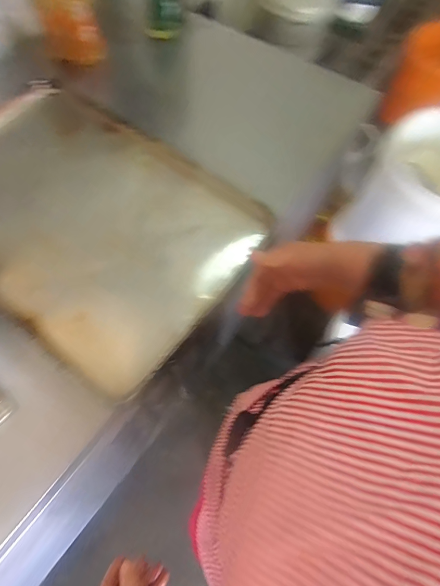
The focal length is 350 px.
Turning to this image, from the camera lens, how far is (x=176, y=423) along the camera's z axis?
4.174ft

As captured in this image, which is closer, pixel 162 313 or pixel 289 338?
pixel 162 313

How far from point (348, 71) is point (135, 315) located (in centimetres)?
182.6

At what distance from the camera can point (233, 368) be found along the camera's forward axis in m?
1.358

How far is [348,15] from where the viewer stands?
1415 mm

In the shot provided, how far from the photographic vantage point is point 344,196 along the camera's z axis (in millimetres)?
1180

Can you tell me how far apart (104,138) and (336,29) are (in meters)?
1.295

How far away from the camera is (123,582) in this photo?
1.242ft

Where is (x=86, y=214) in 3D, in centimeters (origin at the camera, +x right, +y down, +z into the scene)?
(-24.9, -14.2, 63.0)

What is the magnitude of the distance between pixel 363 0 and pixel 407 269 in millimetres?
1457

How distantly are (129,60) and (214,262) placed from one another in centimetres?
70.4

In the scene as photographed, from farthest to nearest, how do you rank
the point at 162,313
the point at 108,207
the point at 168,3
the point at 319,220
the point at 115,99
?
the point at 319,220 → the point at 115,99 → the point at 168,3 → the point at 108,207 → the point at 162,313

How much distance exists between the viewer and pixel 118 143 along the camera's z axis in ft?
2.177

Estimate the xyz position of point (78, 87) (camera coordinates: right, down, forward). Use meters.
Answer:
(-0.387, -0.552, 0.933)

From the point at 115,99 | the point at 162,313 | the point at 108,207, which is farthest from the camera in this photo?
the point at 115,99

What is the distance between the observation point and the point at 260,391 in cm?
47.2

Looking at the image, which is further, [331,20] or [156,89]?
[331,20]

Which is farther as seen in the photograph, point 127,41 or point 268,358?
point 268,358

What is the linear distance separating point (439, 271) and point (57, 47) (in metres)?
0.927

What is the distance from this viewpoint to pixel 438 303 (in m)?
0.410

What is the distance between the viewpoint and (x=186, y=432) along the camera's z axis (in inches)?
50.17

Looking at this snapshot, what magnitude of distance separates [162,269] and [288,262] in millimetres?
241

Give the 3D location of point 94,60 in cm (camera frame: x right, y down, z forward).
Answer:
(-30.4, -55.4, 83.0)
